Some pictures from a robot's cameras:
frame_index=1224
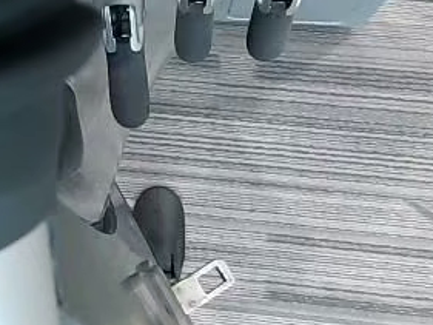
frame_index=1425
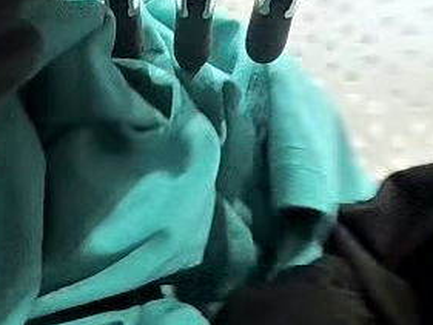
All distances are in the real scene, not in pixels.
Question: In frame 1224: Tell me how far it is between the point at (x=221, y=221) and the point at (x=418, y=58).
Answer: 30.0 centimeters

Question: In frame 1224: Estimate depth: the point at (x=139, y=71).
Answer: 18.2 centimeters

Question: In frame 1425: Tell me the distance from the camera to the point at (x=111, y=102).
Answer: 14.4 centimeters

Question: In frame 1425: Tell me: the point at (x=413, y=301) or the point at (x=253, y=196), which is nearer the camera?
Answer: The point at (x=413, y=301)

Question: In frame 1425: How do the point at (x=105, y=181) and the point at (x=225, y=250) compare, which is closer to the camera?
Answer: The point at (x=105, y=181)

